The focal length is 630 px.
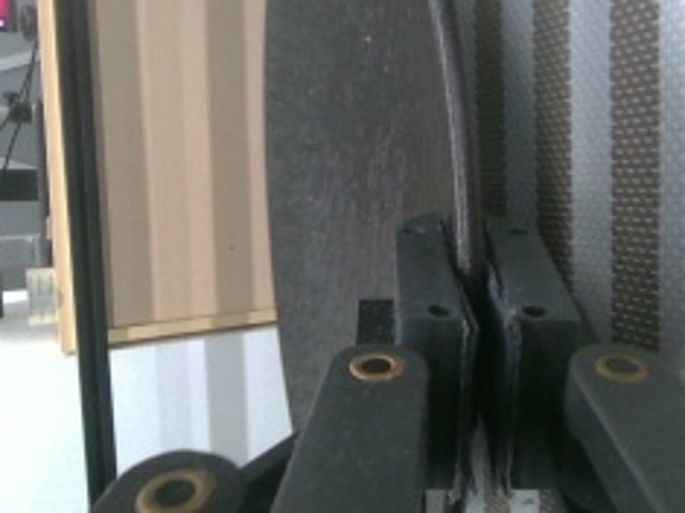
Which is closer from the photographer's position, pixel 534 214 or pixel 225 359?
pixel 534 214

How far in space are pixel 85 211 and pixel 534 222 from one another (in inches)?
33.44

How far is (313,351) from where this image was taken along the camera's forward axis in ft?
0.805

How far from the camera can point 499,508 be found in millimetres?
166

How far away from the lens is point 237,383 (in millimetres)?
1273

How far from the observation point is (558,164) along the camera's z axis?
134 millimetres

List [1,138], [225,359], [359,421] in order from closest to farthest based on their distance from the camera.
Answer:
[359,421] < [225,359] < [1,138]

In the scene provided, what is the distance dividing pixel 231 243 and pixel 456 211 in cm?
120.4

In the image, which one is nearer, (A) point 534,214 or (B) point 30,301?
(A) point 534,214

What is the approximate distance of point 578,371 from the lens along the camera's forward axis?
0.228 ft

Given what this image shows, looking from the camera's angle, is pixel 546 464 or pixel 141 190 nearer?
pixel 546 464

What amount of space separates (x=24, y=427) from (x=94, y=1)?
0.751 m

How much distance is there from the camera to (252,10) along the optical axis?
4.059 ft

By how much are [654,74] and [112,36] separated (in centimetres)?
119.6

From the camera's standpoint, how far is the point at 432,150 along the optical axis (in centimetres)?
13.7

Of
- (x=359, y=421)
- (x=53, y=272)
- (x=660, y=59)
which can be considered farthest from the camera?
(x=53, y=272)

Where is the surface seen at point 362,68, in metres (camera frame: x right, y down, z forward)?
(0.006, -0.055, 0.181)

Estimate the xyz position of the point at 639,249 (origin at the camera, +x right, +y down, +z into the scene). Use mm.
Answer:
(56, -1, 115)

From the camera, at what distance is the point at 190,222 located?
1.237m

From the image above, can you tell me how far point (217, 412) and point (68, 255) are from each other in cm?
49.0

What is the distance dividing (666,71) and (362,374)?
80 millimetres

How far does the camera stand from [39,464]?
1152mm

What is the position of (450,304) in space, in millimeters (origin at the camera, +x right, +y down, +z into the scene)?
(14, 6, 83)
